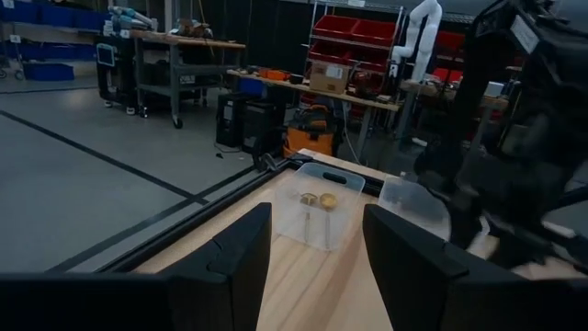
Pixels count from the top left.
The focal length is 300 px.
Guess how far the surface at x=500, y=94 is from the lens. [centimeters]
That's 214.6 cm.
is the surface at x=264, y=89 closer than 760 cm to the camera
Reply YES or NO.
YES
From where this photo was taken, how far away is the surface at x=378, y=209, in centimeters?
Somewhere near 9.9 cm.
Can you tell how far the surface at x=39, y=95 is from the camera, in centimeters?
The surface at x=39, y=95 sits about 389.3 cm away.
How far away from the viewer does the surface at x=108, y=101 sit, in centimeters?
Roughly 402.7 cm from the viewpoint.
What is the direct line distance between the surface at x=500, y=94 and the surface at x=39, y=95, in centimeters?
Approximately 521.1 cm.
